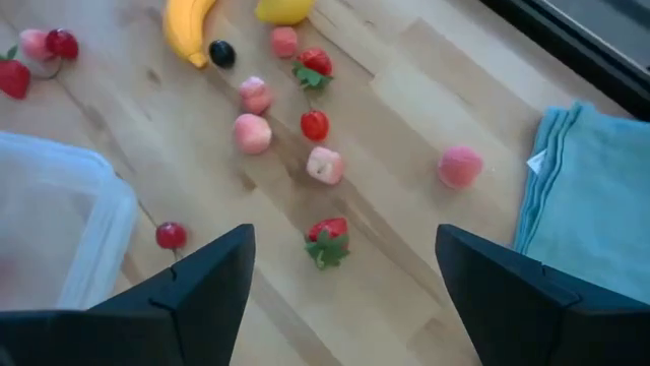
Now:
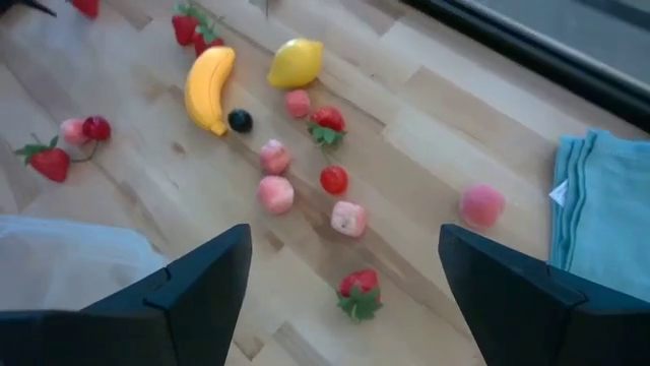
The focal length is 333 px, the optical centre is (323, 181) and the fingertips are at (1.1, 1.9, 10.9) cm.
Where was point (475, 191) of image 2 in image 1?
[455, 152]
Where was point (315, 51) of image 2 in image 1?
out of view
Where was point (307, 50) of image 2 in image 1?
out of view
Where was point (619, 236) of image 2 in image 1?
[585, 208]
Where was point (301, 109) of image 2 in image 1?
[287, 48]
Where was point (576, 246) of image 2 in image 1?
[543, 214]
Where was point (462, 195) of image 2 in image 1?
[442, 155]
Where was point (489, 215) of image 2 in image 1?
[465, 176]
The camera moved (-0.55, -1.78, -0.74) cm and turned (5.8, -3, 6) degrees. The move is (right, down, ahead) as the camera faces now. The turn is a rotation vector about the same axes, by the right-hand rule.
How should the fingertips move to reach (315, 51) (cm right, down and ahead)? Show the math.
Same point in image 1: out of view, so can't triangulate
Depth by eye ≈ 31.6 cm
Right of the camera = (x − centre x) × depth / focal length = (315 − 323) × 31.6 / 333 = -0.8 cm
Down from the camera = (y − centre y) × depth / focal length = (51 − 181) × 31.6 / 333 = -12.3 cm
From the fingertips = (right, down, depth) − fingertips = (-0.8, -12.3, 31.6) − (1.1, 1.9, 10.9) = (-1.9, -14.2, 20.7) cm
If I closed now, would that point be between the fingertips? no
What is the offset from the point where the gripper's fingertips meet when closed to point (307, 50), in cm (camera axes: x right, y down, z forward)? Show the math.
Same point in image 1: out of view, so can't triangulate
Depth by eye ≈ 31.2 cm
Right of the camera = (x − centre x) × depth / focal length = (307 − 323) × 31.2 / 333 = -1.5 cm
Down from the camera = (y − centre y) × depth / focal length = (50 − 181) × 31.2 / 333 = -12.3 cm
From the fingertips = (right, down, depth) − fingertips = (-1.5, -12.3, 31.2) − (1.1, 1.9, 10.9) = (-2.6, -14.2, 20.3) cm
If I closed now, would that point be between the fingertips? no
